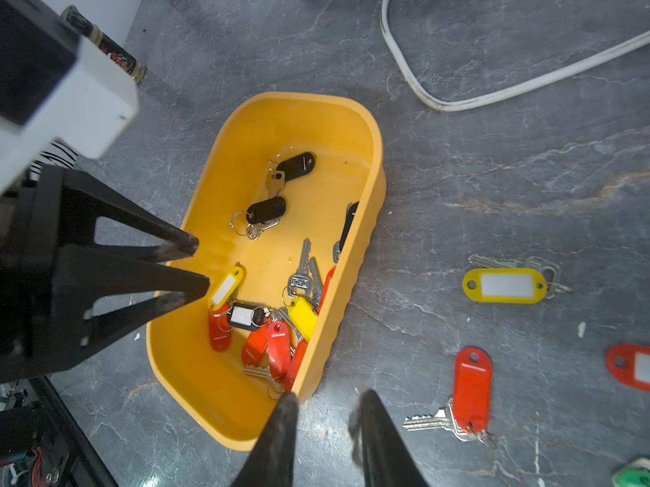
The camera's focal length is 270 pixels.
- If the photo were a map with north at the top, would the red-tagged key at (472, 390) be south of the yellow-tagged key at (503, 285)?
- yes
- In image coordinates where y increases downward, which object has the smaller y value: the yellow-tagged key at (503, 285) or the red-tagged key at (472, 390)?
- the yellow-tagged key
